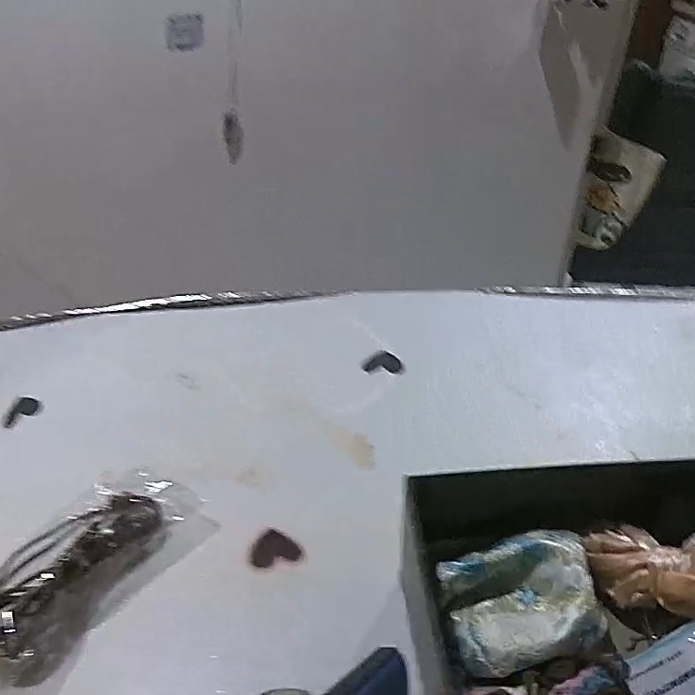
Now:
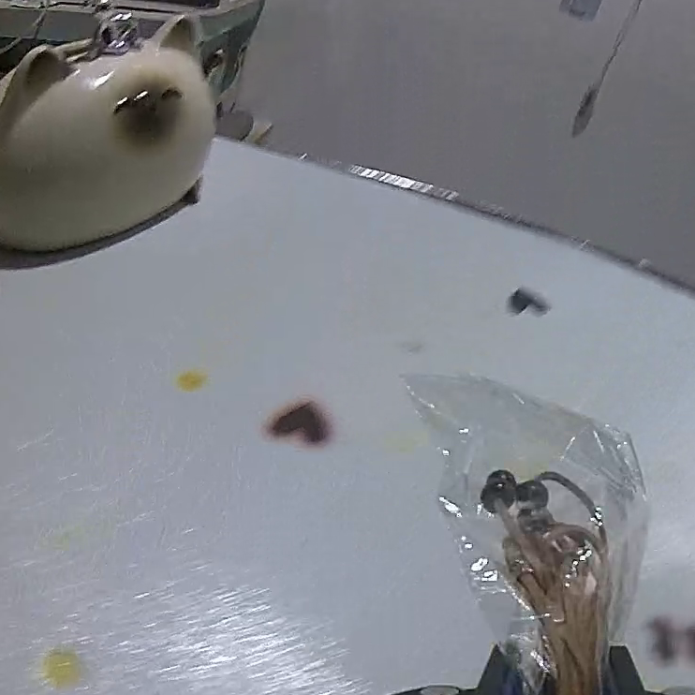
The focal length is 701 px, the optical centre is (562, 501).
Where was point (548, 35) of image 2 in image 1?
[168, 80]
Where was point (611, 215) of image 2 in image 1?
[303, 223]
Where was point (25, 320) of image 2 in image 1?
out of view
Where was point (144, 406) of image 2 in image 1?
out of view
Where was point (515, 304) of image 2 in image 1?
[12, 419]
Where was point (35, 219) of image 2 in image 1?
out of view
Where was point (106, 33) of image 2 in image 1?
out of view
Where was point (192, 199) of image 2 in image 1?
out of view
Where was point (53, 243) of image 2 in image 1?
out of view
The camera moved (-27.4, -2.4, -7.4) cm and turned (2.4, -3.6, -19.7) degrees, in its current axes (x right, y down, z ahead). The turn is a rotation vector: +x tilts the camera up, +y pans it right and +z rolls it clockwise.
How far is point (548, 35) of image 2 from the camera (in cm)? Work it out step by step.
Match in image 1: (168, 80)
Lens distortion: too large to triangulate
Depth by eye ≈ 90.5 cm
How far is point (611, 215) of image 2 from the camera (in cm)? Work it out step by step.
Match in image 1: (303, 223)
Lens distortion: too large to triangulate
Depth by eye ≈ 114.2 cm
